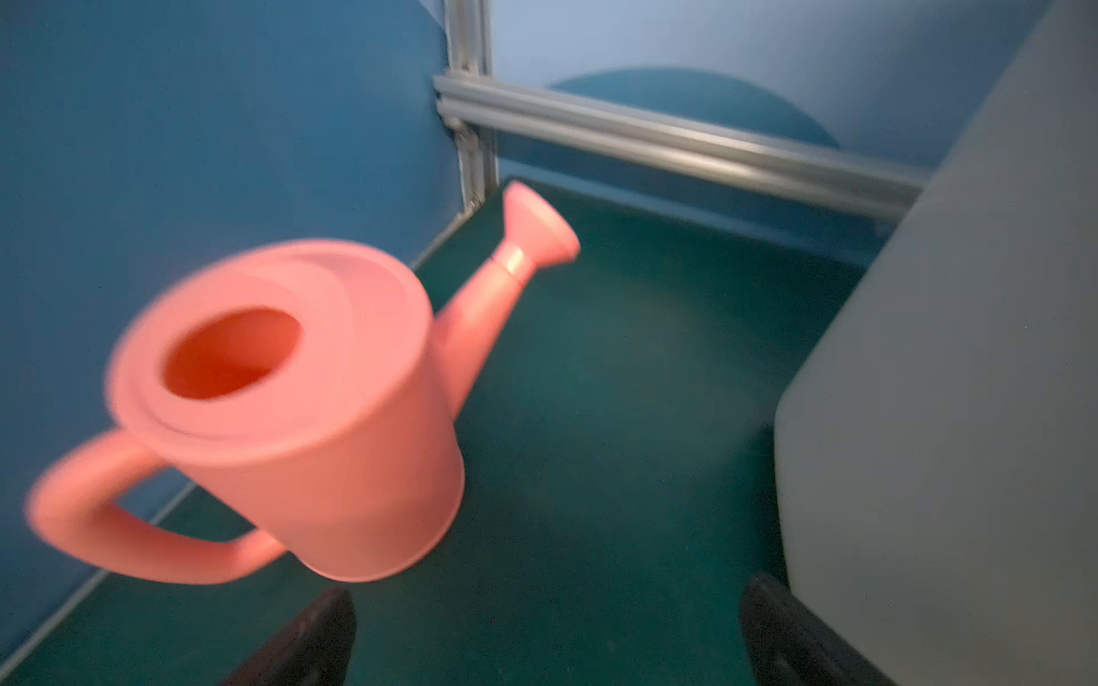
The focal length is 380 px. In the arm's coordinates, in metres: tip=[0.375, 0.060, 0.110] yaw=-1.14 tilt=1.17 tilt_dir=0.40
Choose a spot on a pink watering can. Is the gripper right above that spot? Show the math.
Pink watering can: pixel (285, 416)
Going straight down, the gripper lands at: (522, 660)
Error right in the image: about -0.072 m
Error up in the image: about 0.041 m
Image right, in the arm's axes = (cos(yaw), sin(yaw)) = (cos(-1.14), sin(-1.14)) = (0.418, -0.909)
Image up, in the arm's axes = (-sin(yaw), cos(yaw)) = (0.909, 0.418)
Move = error right * image right + error up * image up = -0.072 * (0.418, -0.909) + 0.041 * (0.909, 0.418) = (0.007, 0.083) m
Goal = tip + move = (0.375, 0.060) + (0.007, 0.083) = (0.382, 0.143) m
Distance to move = sqrt(0.007^2 + 0.083^2) = 0.083 m
Lined up (within 0.02 m)? 0.083 >= 0.02, so no
